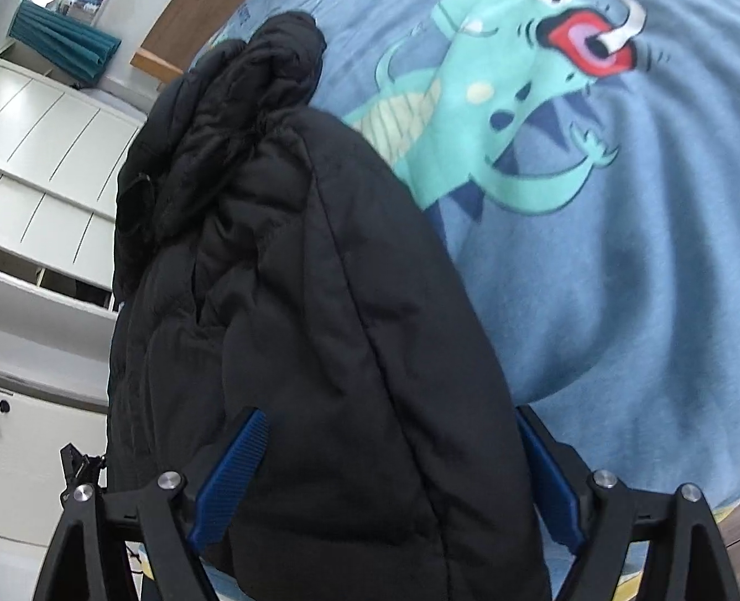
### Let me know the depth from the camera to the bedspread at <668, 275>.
~3.4in.

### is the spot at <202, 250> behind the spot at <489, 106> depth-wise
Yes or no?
Yes.

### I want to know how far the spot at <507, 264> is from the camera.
~5.1in.

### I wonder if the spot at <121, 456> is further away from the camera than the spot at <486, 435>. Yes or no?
Yes.

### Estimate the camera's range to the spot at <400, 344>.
~3.7in.

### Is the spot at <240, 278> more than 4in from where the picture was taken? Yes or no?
Yes.

